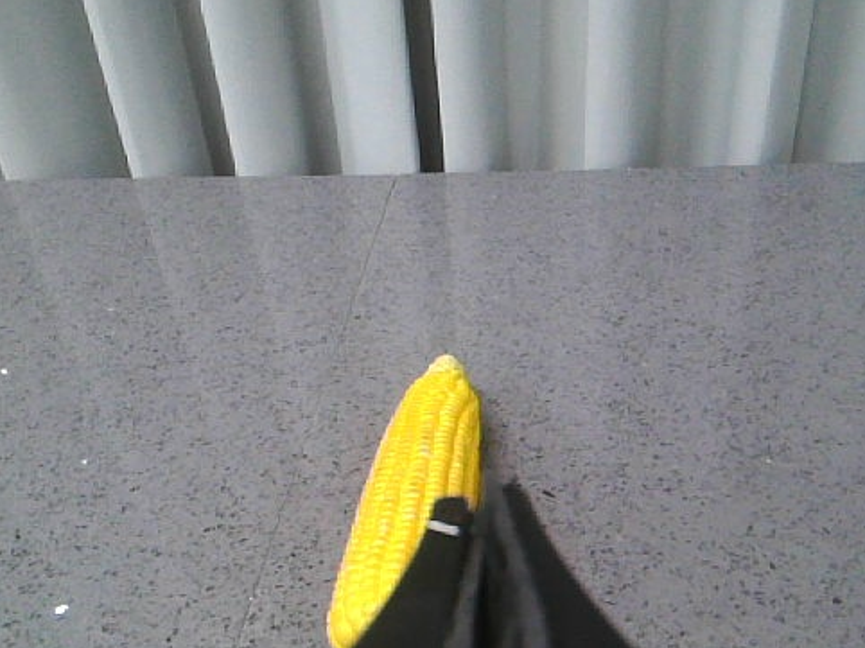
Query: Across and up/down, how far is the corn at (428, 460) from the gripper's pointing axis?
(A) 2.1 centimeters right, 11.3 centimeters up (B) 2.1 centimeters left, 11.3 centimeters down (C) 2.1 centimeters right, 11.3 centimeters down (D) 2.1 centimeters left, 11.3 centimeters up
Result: B
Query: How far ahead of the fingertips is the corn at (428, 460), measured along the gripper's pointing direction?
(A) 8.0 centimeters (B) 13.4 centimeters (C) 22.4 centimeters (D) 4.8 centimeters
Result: C
